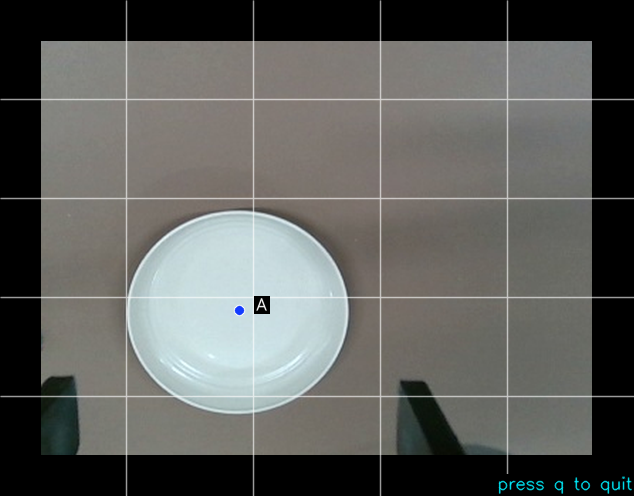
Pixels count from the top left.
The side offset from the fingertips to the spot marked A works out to 2.3 cm to the left.
